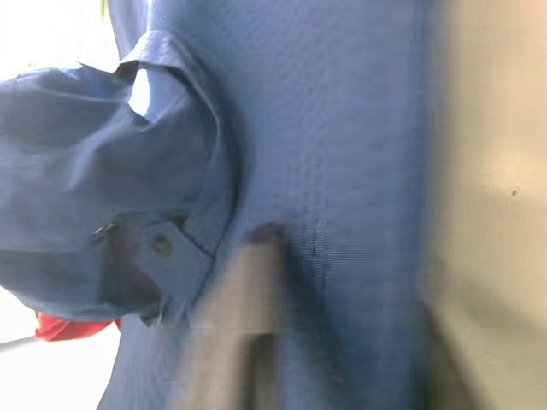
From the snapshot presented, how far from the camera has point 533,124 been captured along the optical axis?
72 mm

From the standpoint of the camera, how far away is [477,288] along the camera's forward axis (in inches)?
3.37

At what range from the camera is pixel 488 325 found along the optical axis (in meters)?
0.087

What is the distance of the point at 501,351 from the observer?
8.6cm

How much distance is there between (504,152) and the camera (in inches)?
3.02

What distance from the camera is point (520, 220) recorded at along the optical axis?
76 mm
